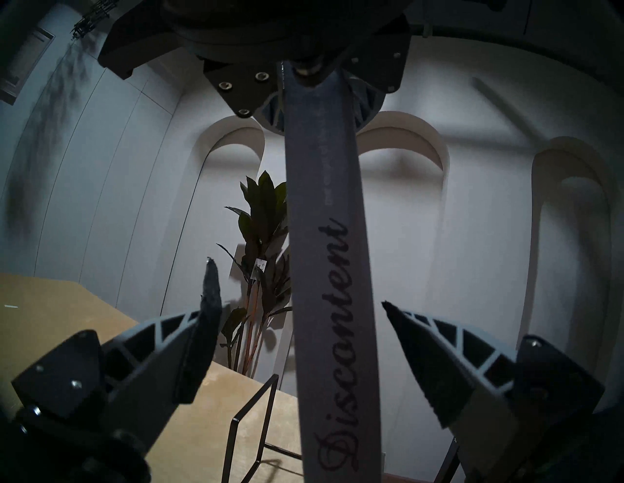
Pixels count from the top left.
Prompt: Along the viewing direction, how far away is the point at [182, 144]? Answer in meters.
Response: 2.11

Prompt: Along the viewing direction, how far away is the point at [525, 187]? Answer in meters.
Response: 1.16

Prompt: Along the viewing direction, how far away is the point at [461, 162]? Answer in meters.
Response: 1.32

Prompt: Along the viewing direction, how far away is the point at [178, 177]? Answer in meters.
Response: 2.04

